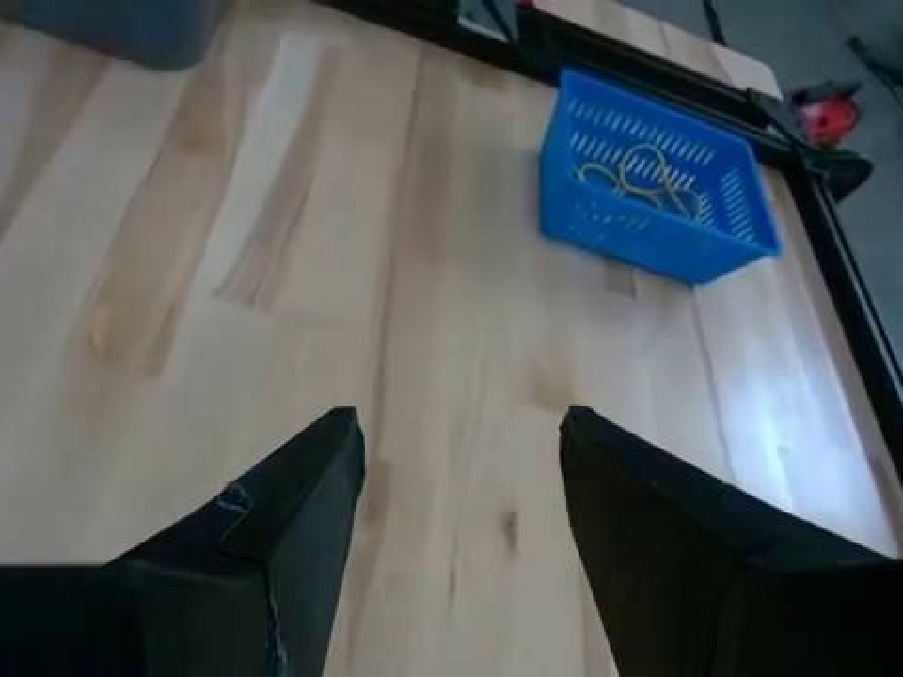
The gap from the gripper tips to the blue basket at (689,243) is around thirty-two centimetres.
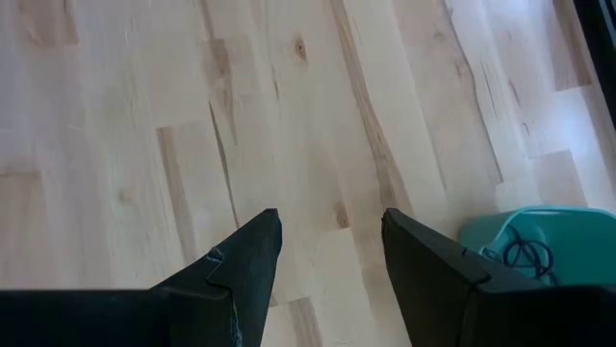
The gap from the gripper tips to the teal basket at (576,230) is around twenty-four centimetres.
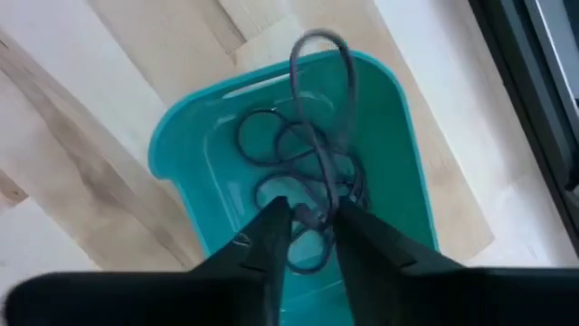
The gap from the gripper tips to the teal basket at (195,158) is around eight centimetres.
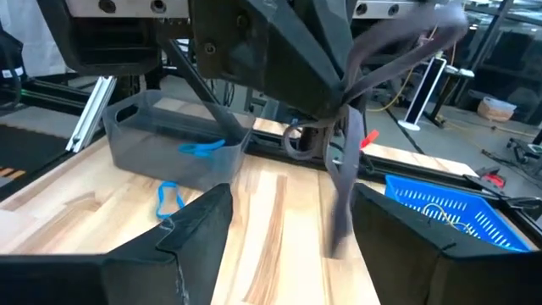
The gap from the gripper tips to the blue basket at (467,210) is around forty-three centimetres.
